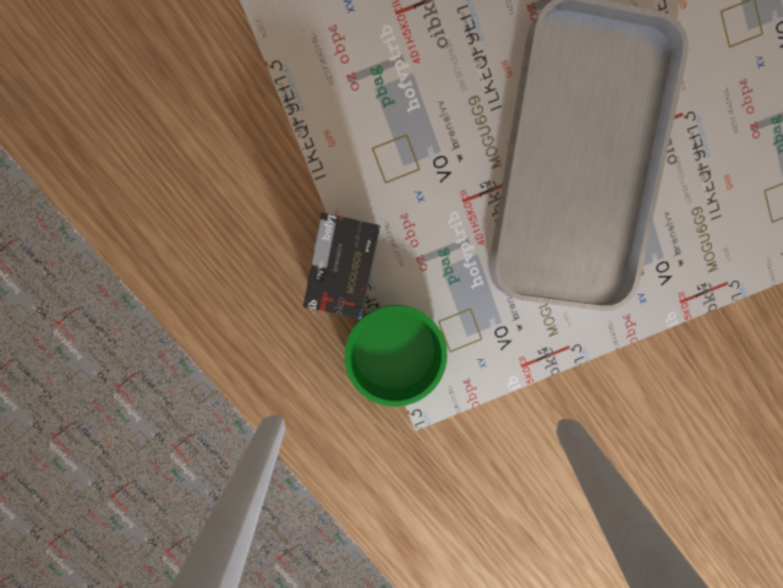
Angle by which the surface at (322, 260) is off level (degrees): 0
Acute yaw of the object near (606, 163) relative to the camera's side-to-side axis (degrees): 82
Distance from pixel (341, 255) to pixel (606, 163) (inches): 9
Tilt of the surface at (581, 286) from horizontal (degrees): 0
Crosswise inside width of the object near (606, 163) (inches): 4
